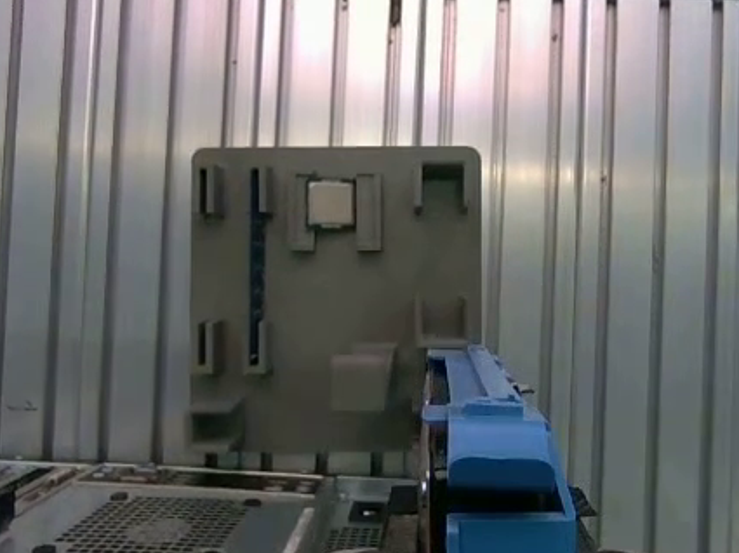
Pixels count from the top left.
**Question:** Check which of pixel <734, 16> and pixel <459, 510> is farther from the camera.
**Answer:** Pixel <734, 16>.

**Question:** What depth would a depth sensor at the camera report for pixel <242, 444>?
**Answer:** 50.5 cm.

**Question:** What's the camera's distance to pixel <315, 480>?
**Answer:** 48.9 cm.

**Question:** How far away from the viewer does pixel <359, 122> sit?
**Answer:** 50.5 cm.

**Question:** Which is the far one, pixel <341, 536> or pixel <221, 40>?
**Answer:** Pixel <221, 40>.

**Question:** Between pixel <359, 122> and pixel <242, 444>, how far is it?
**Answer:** 24.6 cm.

